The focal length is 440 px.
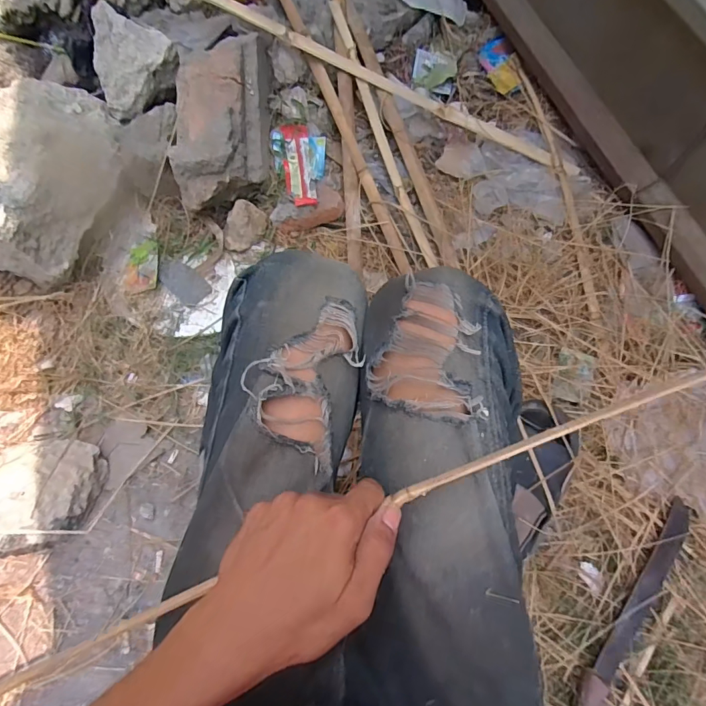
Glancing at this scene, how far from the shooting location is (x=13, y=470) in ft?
2.290

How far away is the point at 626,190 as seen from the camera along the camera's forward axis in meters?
0.786

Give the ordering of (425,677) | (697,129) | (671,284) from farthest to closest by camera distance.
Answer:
(671,284) → (697,129) → (425,677)

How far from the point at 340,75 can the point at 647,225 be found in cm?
65.4

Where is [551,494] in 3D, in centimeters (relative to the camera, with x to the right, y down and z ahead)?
(29.7, 21.2, 66.1)

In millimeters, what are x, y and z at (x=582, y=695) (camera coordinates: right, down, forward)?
(322, 482, 619)

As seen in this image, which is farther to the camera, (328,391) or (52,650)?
(52,650)

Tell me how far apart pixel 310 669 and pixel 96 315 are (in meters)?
0.718

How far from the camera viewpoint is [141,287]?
84.6cm

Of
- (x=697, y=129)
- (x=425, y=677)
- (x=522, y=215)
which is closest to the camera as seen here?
(x=425, y=677)

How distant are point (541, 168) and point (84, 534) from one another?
1058 millimetres

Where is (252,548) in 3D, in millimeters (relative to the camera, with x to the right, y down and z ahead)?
(-65, 126, 286)

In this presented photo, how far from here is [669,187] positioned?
760 mm

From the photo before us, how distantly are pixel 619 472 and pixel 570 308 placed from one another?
0.292 m

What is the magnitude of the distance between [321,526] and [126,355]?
26.58 inches

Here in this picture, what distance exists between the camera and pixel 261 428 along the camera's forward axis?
0.336 meters

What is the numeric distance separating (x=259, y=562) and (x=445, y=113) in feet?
2.946

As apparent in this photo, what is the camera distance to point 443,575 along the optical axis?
1.088 ft

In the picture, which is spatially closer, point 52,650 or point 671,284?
point 52,650

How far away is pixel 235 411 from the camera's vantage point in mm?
360

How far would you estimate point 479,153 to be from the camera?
876 millimetres

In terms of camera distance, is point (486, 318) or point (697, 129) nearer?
point (486, 318)

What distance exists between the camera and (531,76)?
93.7 centimetres
